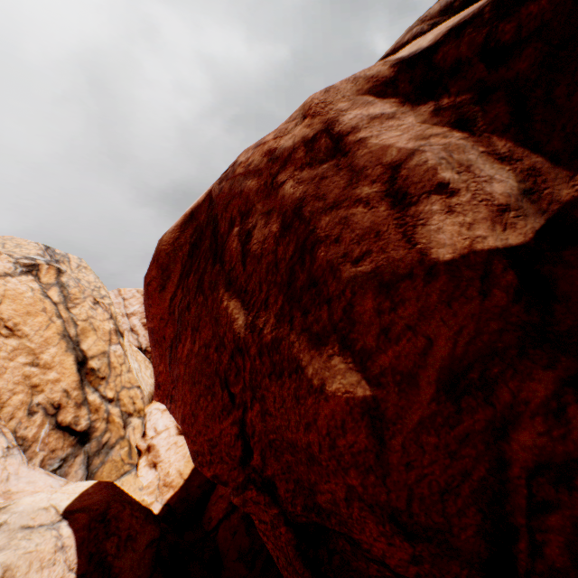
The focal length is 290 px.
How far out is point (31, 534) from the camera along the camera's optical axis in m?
7.20

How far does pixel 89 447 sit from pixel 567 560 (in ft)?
86.4

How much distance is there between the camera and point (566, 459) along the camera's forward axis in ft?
8.14

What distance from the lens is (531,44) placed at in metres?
3.74

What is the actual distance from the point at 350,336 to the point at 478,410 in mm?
1474

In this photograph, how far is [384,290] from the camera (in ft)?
11.3

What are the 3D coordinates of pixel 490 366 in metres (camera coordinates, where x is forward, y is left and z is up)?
(2.87, -2.01, -0.77)

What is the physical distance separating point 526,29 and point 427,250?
335 centimetres

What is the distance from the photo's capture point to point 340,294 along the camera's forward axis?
148 inches

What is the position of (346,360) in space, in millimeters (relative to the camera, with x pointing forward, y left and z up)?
(3551, -705, -882)

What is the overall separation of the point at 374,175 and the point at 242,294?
2.84 metres

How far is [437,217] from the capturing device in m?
3.37

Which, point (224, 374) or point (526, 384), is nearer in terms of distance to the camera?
point (526, 384)

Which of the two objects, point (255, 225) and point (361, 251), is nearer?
point (361, 251)

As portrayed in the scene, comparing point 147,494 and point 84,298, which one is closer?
point 147,494

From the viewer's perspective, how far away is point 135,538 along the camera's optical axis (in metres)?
8.91

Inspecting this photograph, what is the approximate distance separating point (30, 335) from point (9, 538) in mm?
15953

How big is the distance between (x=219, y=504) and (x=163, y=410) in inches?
364

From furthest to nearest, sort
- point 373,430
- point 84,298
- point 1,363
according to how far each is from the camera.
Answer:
point 84,298, point 1,363, point 373,430

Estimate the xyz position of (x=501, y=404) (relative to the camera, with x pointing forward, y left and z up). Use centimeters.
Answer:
(281, -207, -112)

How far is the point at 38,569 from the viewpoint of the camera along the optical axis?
6898 millimetres

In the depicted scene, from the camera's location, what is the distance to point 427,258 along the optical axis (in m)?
3.21

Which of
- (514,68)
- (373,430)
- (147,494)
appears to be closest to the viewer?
(373,430)
